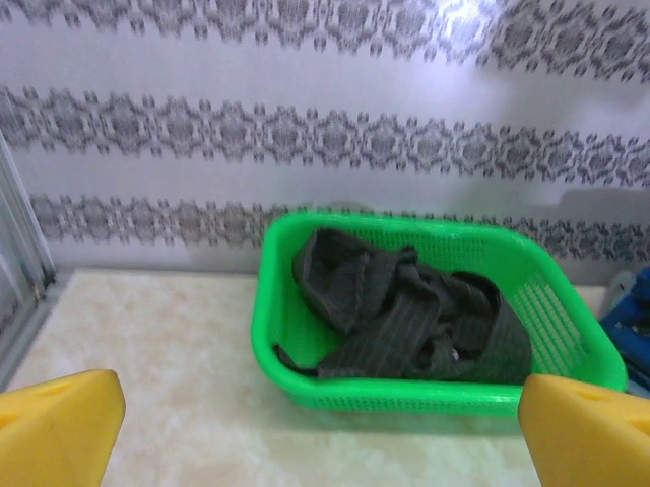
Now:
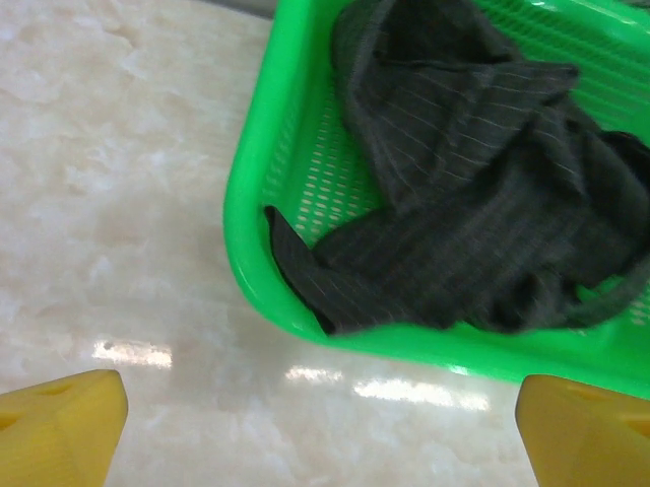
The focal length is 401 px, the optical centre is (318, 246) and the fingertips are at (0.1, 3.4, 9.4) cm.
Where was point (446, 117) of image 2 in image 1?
[354, 280]
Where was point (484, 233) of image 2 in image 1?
[395, 327]
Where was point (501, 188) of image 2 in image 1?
[396, 305]
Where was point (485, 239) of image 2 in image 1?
[396, 329]
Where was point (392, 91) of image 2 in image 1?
[329, 284]
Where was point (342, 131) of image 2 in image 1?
[312, 316]
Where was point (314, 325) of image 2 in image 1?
[308, 380]
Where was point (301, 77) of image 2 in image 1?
[280, 289]
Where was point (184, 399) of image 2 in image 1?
out of view
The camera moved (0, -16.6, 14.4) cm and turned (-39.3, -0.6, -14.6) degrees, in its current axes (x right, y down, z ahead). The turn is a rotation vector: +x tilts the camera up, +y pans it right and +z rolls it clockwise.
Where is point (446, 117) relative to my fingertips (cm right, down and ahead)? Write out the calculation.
Same point in image 1: (354, 280)
Lens distortion: small
With the camera's turn undone = (354, 280) rotated by (39.3, 0.6, 14.6) degrees = (395, -14)
Parallax in y = -14 - 117 = -131 px
Pixels from centre = -14 - 246 = -260 px
Depth = (focal length * move down - pixels from centre * move ahead) / parallax = (401 * (-16.6) - (-260) * 14.4) / (-131) = (-6656.6 - (-3744)) / (-131) = -2912.6 / (-131) = 22.2 cm
Right of the camera = (x - centre x) * depth / focal length = (446 - 318) * 22.2 / 401 = 7.1 cm
Down from the camera = (y - centre y) * depth / focal length = (117 - 246) * 22.2 / 401 = -7.1 cm
From the fingertips = (right, down, depth) - fingertips = (7.1, -7.1, 22.2) - (0.1, 3.4, 9.4) = (7.0, -10.5, 12.8) cm
Would the fingertips close on that exact spot? no
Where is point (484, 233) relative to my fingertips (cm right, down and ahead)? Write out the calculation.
Same point in image 1: (395, 327)
Lens distortion: small
With the camera's turn undone = (395, 327) rotated by (39.3, 0.6, 14.6) degrees = (420, 58)
Parallax in y = 58 - 233 = -175 px
Pixels from centre = 58 - 246 = -188 px
Depth = (focal length * move down - pixels from centre * move ahead) / parallax = (401 * (-16.6) - (-188) * 14.4) / (-175) = (-6656.6 - (-2707.2)) / (-175) = -3949.4 / (-175) = 22.6 cm
Right of the camera = (x - centre x) * depth / focal length = (484 - 318) * 22.6 / 401 = 9.4 cm
Down from the camera = (y - centre y) * depth / focal length = (233 - 246) * 22.6 / 401 = -0.7 cm
From the fingertips = (right, down, depth) - fingertips = (9.4, -0.7, 22.6) - (0.1, 3.4, 9.4) = (9.3, -4.1, 13.2) cm
Would the fingertips close on that exact spot? no
